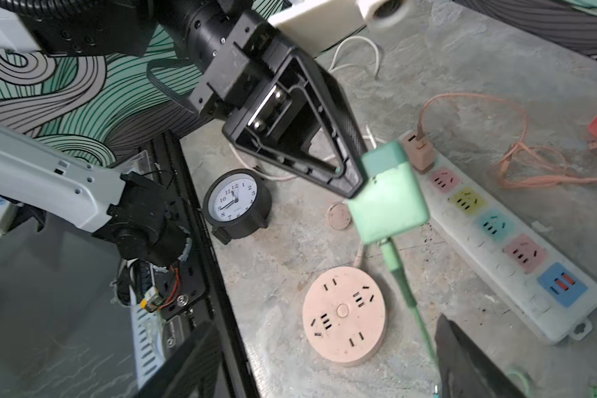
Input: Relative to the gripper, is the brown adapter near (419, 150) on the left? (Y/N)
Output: N
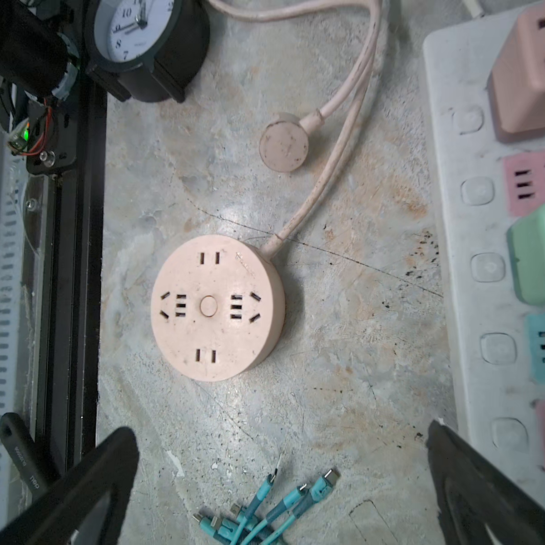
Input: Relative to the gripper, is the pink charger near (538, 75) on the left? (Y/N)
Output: N
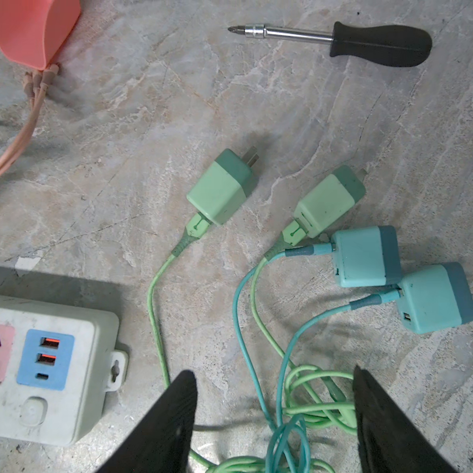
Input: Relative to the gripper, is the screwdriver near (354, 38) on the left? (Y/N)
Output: N
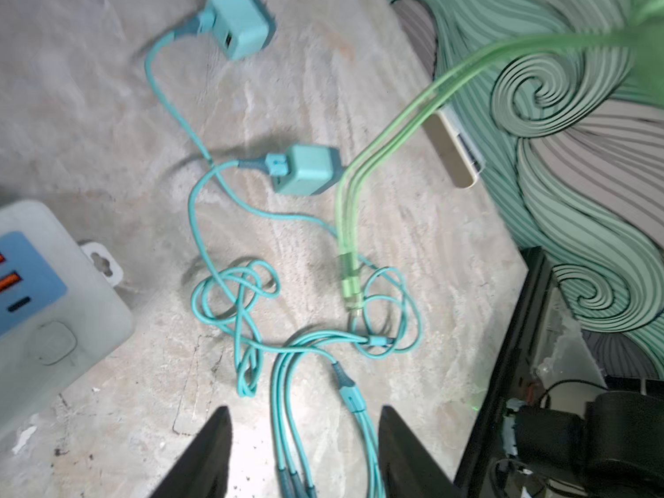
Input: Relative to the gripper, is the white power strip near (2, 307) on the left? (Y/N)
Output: Y
